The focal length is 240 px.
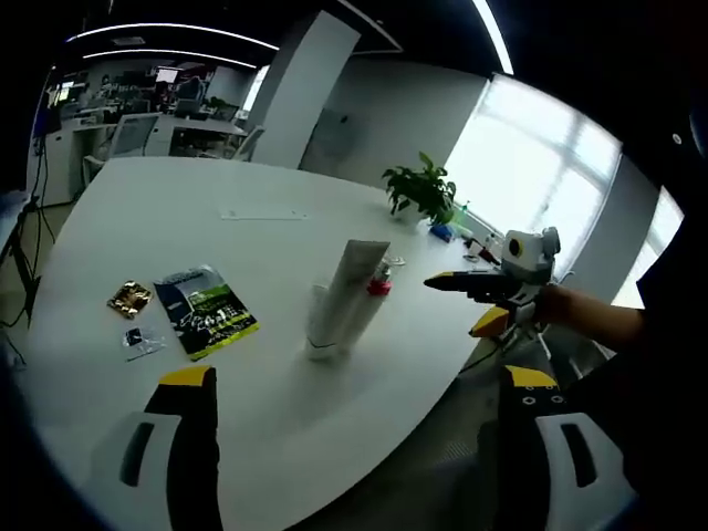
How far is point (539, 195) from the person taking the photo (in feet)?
5.891

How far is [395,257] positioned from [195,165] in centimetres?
85.5

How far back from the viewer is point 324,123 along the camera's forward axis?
347.9 centimetres

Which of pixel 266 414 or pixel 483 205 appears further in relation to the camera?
pixel 483 205

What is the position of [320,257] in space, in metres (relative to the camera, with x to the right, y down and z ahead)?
(-0.090, -0.019, 0.544)

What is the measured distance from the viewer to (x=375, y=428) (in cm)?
24.6

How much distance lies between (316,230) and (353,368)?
433 millimetres

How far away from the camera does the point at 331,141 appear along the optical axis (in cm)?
343.7

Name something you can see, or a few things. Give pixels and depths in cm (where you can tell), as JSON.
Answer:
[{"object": "white table", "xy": [177, 210], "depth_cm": 43.1}, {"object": "gold packet", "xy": [129, 299]}, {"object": "booklet", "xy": [205, 311], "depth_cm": 27.6}, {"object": "potted plant", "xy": [422, 190], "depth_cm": 103.2}]

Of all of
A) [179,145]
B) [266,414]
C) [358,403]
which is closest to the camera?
[266,414]

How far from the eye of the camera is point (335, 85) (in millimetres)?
3252

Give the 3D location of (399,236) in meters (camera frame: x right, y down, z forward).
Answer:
(0.169, -0.119, 0.948)

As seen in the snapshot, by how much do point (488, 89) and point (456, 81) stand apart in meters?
0.439

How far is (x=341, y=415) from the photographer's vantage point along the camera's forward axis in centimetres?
24.7

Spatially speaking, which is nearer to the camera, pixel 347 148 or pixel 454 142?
pixel 454 142

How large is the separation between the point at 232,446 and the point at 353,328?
0.710 ft

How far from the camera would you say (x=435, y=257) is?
3.038 ft

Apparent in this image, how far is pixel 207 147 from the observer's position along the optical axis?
8.915ft
